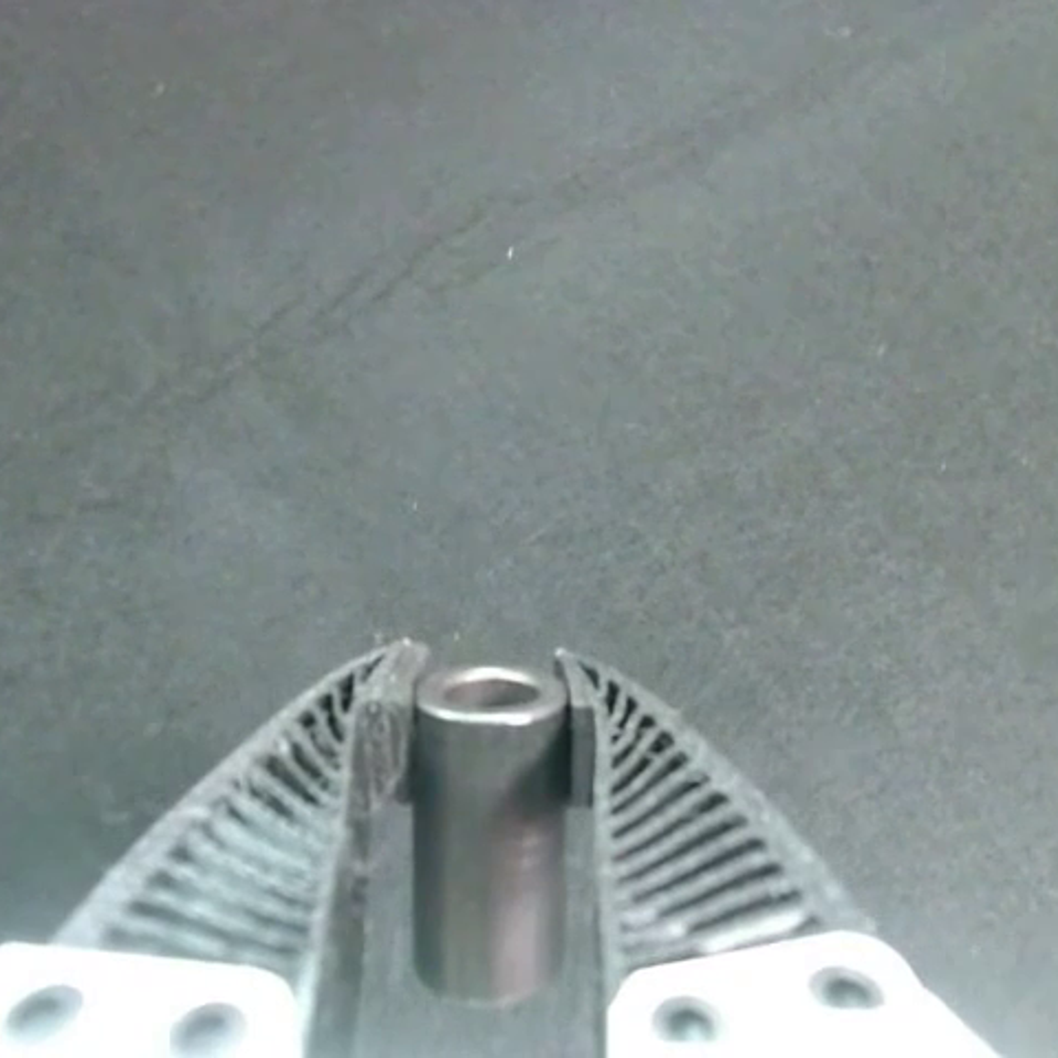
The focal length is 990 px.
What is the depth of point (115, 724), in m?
0.197
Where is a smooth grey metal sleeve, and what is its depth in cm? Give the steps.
Position in the image: (490, 726)
Edge pixels: (490, 668), (490, 1001)
Span in the image = 1001 - 668 = 333 px
Real span ~ 4.2 cm
Distance = focal length * real span / span in the image = 990 * 4.2 / 333 = 12.5 cm
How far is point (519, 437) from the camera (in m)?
0.232
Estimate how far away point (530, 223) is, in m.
0.259
